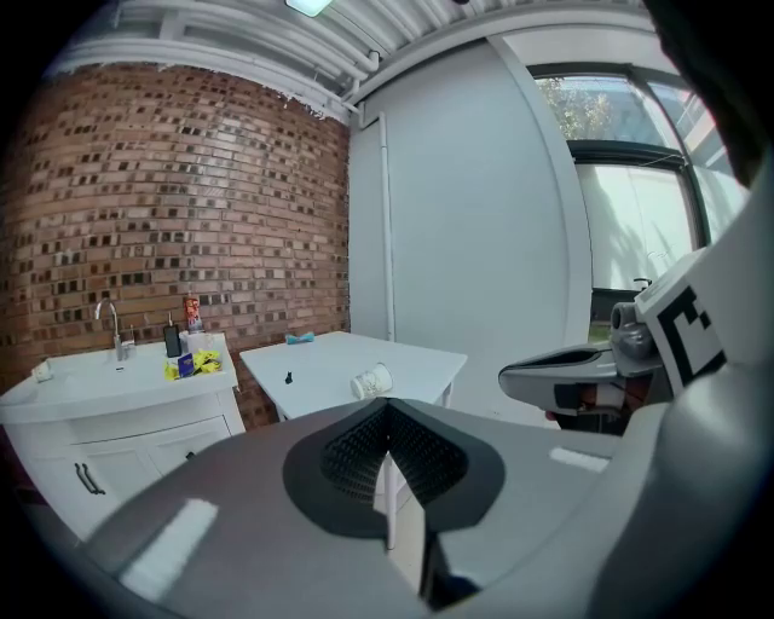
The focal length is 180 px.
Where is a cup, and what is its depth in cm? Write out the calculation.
Location: (375, 381)
Endpoints: (353, 392), (389, 373)
Span in pixels = sqrt((389 - 353)^2 + (392 - 373)^2) = 41 px
True span ≈ 9.7 cm
Depth = focal length * true span / span in pixels = 180 * 9.7 / 41 = 42.6 cm
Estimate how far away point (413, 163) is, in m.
0.906
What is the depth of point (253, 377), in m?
0.850
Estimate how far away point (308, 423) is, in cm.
6.7
